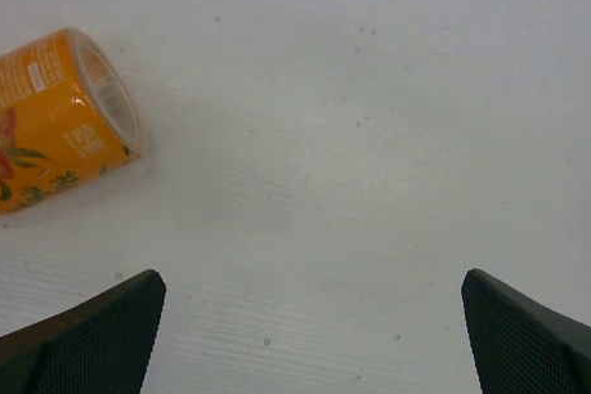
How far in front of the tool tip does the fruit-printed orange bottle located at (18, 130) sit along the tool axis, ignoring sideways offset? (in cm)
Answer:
7.9 centimetres
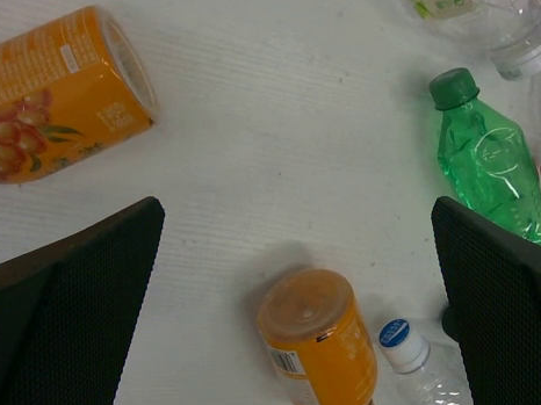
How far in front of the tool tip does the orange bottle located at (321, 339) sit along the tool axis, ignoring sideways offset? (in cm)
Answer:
0.8 centimetres
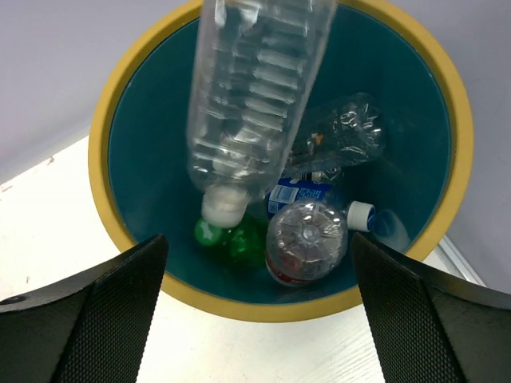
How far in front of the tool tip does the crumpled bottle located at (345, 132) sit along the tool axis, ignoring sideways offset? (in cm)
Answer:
15.4 centimetres
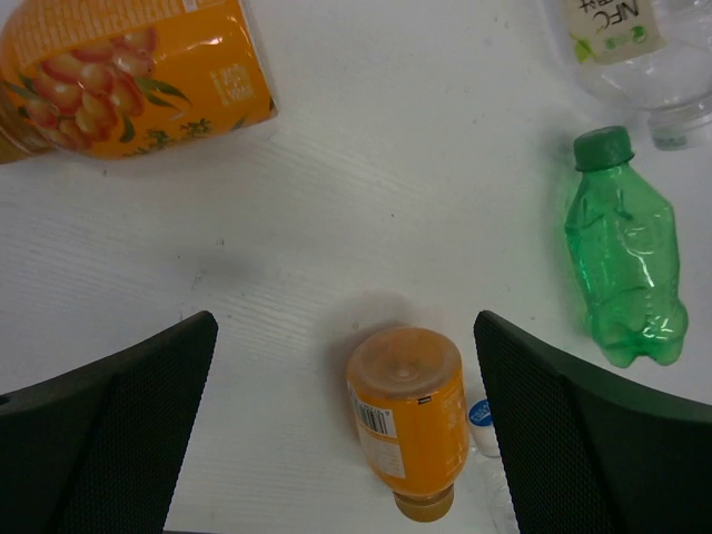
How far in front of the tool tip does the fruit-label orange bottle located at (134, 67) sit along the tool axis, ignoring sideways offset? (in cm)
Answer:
6.3 centimetres
